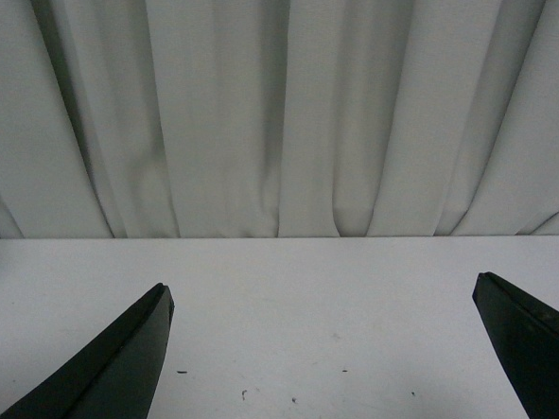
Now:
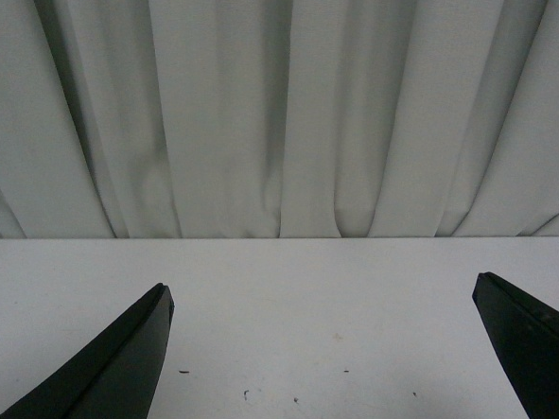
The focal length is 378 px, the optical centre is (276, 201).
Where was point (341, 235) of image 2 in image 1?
[340, 235]
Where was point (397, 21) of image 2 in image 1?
[395, 19]
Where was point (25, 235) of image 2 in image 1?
[22, 236]
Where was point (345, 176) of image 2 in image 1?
[344, 175]
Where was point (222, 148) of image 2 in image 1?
[220, 148]
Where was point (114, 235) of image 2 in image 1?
[113, 235]
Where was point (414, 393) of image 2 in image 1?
[413, 393]
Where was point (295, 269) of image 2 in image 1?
[294, 268]
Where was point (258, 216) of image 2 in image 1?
[257, 215]
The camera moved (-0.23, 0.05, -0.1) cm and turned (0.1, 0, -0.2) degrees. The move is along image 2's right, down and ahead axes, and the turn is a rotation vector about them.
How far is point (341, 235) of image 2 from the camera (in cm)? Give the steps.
In image 1: (340, 235)
Lens distortion: small
With the camera's turn undone = (340, 235) rotated by (-0.1, 0, 0.2) degrees = (340, 236)
Shift in x = 340 − 341 = -1 px, too small to triangulate
Depth ≈ 55.2 cm
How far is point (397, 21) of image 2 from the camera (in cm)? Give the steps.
In image 1: (395, 19)
Lens distortion: small
With the camera's turn undone = (395, 19) rotated by (-0.1, 0, 0.2) degrees = (396, 20)
Shift in x = 396 − 397 = -1 px, too small to triangulate
Depth ≈ 38.1 cm
